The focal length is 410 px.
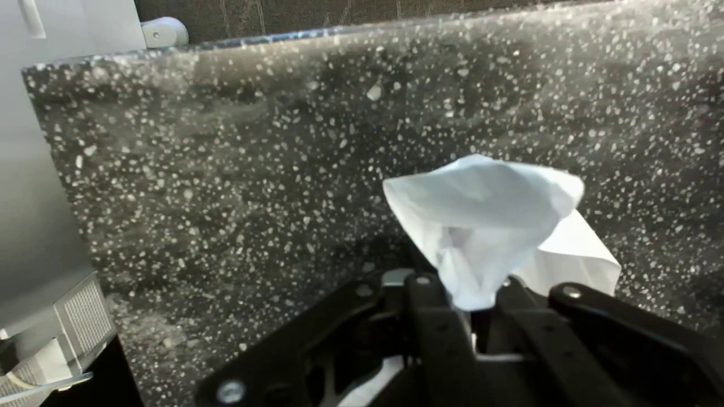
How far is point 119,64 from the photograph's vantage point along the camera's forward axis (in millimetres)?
148

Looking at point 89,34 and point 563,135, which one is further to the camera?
point 89,34

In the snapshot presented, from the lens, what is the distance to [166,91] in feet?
0.501

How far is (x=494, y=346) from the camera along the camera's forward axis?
0.120 metres

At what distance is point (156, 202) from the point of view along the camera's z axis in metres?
0.168

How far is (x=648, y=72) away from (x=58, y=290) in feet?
2.112

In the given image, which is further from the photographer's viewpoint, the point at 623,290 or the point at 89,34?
the point at 89,34

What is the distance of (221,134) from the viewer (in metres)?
0.160

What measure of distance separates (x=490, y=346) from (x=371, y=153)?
8.3 cm

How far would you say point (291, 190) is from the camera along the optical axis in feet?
0.558

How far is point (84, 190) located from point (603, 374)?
181mm

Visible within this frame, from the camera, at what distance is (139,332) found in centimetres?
19.1

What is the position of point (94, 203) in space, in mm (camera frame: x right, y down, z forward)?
(-107, -1, 166)

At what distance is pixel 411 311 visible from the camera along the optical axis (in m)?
0.106

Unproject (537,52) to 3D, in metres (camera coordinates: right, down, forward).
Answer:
(0.064, -0.056, 0.153)

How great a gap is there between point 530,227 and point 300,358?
0.079m

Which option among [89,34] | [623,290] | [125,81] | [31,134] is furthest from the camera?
[89,34]

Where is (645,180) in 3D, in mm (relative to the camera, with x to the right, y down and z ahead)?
(115, -10, 170)

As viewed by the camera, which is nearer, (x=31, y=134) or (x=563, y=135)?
(x=563, y=135)

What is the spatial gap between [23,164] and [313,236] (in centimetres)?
53.2

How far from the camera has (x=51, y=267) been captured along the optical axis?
0.529m

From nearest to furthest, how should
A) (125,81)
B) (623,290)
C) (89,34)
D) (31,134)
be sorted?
(125,81)
(623,290)
(31,134)
(89,34)

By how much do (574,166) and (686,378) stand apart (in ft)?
0.305
